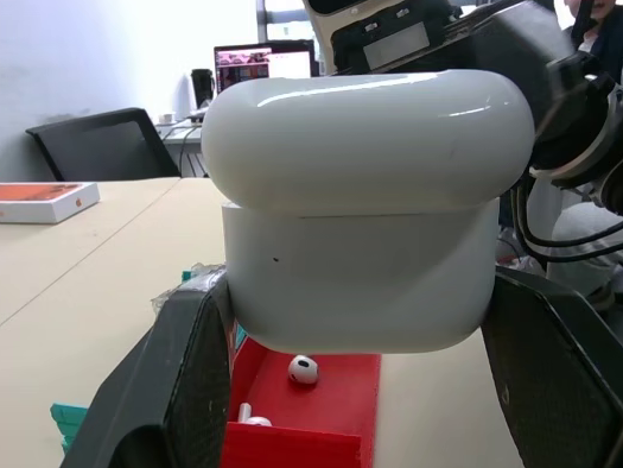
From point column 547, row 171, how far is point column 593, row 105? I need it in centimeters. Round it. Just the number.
5

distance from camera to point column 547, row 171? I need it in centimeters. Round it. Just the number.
29

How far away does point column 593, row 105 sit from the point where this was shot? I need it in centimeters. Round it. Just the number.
26

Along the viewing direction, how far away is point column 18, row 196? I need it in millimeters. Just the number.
666

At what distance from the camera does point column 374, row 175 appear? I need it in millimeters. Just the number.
72

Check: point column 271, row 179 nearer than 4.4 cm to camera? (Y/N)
N

